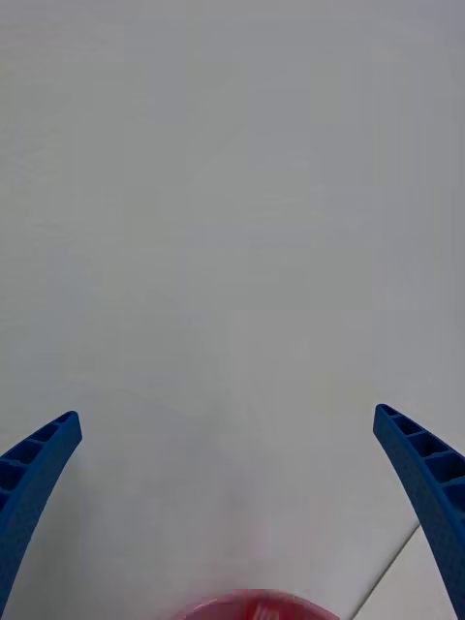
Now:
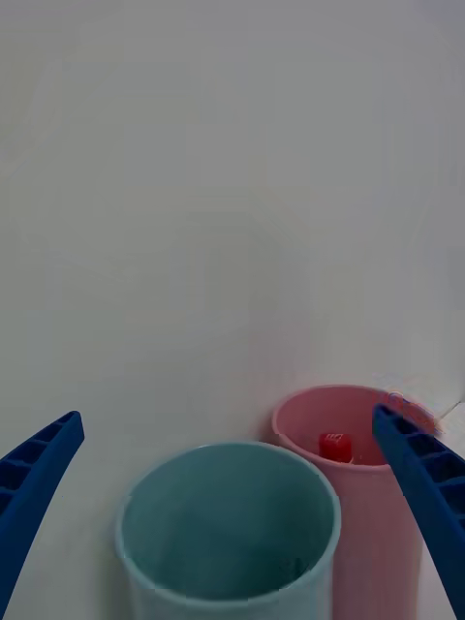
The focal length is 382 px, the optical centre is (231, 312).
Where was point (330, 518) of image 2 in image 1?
out of view
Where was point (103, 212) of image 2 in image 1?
out of view
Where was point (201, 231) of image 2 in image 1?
out of view
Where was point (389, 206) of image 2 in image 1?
[354, 224]
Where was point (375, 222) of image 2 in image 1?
[325, 258]
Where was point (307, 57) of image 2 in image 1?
out of view
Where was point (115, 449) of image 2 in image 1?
out of view
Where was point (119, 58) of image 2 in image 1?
out of view
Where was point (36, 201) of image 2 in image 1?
out of view
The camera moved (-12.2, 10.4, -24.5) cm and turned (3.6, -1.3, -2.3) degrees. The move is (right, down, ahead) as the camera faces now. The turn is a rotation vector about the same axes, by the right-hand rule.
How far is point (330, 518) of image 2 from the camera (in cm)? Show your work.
Same point in image 1: out of view, so can't triangulate
Depth by eye ≈ 28.0 cm
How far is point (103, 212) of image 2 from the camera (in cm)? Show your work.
Same point in image 1: out of view, so can't triangulate
Depth by eye ≈ 28.8 cm
